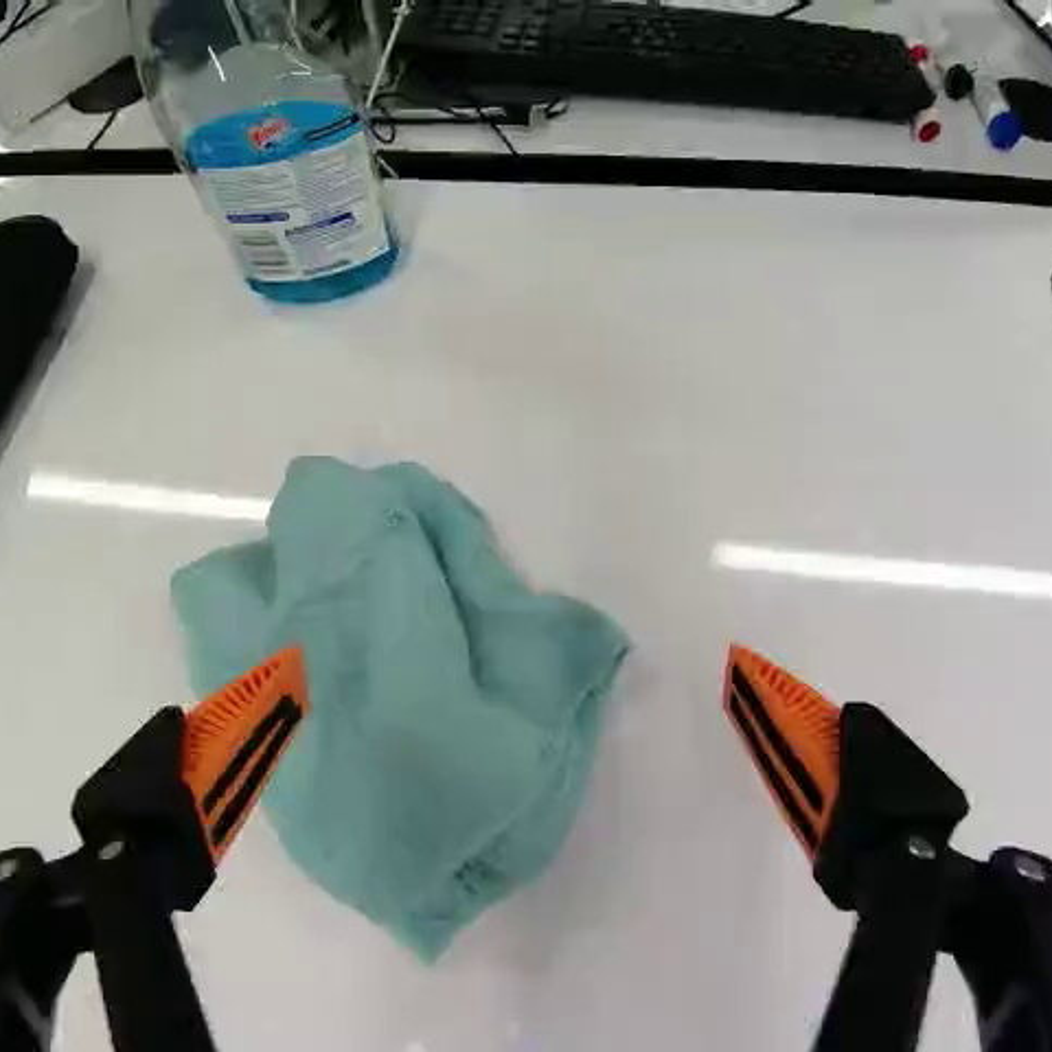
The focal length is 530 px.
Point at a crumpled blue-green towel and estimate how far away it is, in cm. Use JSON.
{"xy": [413, 726], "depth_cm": 21.0}
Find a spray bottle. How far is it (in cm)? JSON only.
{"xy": [303, 185], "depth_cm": 29.9}
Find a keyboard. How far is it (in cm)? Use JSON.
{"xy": [665, 53], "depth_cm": 42.1}
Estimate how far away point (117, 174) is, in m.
0.429
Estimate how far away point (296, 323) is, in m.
0.358
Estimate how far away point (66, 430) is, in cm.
32.1
